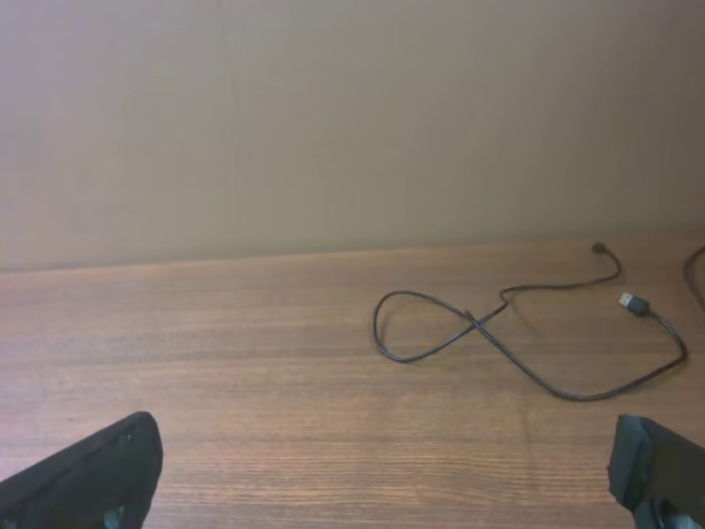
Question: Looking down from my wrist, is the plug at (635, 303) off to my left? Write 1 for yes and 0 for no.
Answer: 0

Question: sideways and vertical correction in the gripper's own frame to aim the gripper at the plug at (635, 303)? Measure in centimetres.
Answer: 22.6 right and 15.0 down

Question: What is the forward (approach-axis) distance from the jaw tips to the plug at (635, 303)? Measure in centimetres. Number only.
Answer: 32.2

